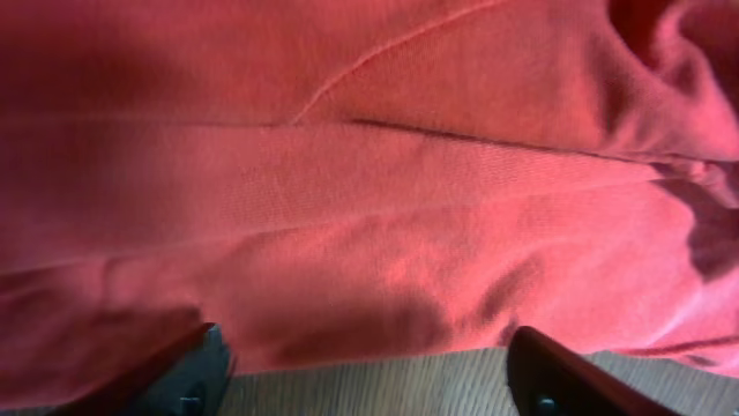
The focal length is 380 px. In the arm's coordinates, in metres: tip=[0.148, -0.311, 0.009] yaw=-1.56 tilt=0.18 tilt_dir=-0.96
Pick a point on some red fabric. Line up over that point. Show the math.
Red fabric: pixel (371, 179)
Spot straight below the gripper: (356, 304)
Offset right in the picture ≈ 0.002 m
Offset up in the picture ≈ 0.040 m
Picture right, in the arm's axes = (cos(yaw), sin(yaw)) = (cos(-1.56), sin(-1.56)) = (0.011, -1.000)
Picture up, in the arm's axes = (-sin(yaw), cos(yaw)) = (1.000, 0.011)
Move = offset right × picture right + offset up × picture up = 0.002 × (0.011, -1.000) + 0.040 × (1.000, 0.011) = (0.040, -0.002) m
New position = tip + move = (0.148, -0.311) + (0.040, -0.002) = (0.188, -0.313) m
Length of the move = √(0.040² + (-0.002)²) = 0.040 m
Lined up to begin with (within 0.02 m)? 0.040 ≥ 0.02, so no
